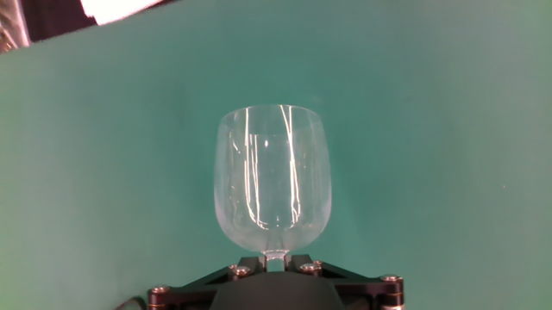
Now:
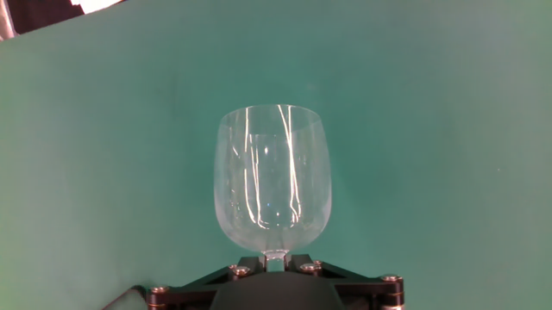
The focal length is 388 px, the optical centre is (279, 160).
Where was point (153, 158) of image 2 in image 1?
[157, 163]
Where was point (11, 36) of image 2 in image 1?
[26, 44]
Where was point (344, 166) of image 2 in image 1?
[341, 175]
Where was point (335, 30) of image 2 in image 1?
[334, 46]
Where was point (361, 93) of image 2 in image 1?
[358, 106]
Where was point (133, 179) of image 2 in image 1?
[136, 183]
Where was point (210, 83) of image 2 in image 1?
[213, 93]
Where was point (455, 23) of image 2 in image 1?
[448, 42]
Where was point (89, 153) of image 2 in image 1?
[94, 157]
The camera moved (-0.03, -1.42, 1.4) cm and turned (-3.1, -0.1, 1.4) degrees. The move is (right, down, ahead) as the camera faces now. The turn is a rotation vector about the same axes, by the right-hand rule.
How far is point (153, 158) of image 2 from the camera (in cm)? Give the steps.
Match in image 1: (157, 163)
Lens distortion: small
Without the rotation = (157, 163) rotated by (3.1, 0.1, -1.4) degrees = (157, 145)
Disparity in y = 145 - 158 = -13 px
Pixels from centre = 145 - 160 = -15 px
Depth = (focal length * move down - pixels from centre * move ahead) / disparity = (388 * (-1.42) - (-15) * 1.4) / (-13) = (-550.96 - (-21)) / (-13) = -529.96 / (-13) = 40.8 cm
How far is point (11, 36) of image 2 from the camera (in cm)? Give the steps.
Match in image 1: (26, 44)
Lens distortion: small
Without the rotation = (26, 44) rotated by (3.1, 0.1, -1.4) degrees = (19, 27)
Disparity in y = 27 - 36 = -9 px, too small to triangulate
Depth ≈ 41.5 cm
